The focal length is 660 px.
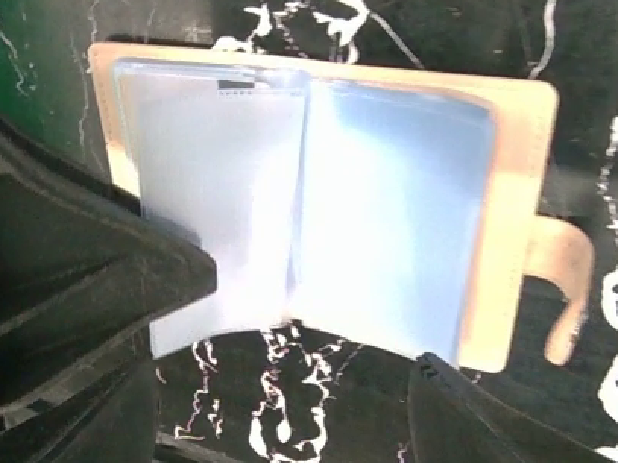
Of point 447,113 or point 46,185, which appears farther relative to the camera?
point 447,113

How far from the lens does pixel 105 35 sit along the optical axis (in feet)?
0.786

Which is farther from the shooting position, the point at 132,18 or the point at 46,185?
the point at 132,18

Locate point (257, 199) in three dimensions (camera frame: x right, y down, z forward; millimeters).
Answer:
(-18, -11, 234)

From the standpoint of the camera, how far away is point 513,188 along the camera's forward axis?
0.200 meters

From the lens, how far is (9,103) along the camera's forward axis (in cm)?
27.6

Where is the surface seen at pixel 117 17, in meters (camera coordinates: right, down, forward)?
(-0.067, -0.075, 0.234)

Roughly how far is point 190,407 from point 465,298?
0.561 ft

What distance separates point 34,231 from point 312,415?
6.82 inches

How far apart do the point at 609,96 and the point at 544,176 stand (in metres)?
0.029

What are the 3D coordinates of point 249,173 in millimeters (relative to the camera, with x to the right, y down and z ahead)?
(-21, -20, 230)

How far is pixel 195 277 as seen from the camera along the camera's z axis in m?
0.198

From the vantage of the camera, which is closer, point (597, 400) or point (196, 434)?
point (597, 400)

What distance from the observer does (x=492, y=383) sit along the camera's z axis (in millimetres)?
244

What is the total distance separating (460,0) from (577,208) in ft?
0.229

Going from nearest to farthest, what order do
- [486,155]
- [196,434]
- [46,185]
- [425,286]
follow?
[46,185] → [486,155] → [425,286] → [196,434]

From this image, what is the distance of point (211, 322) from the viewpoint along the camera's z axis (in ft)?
0.868

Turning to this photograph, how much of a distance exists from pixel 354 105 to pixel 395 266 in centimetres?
5.6

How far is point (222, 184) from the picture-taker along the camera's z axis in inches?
9.31

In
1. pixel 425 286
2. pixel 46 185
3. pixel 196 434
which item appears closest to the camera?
pixel 46 185

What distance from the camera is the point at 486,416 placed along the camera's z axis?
0.101 m

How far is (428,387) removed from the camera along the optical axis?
128mm

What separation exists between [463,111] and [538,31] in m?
0.028
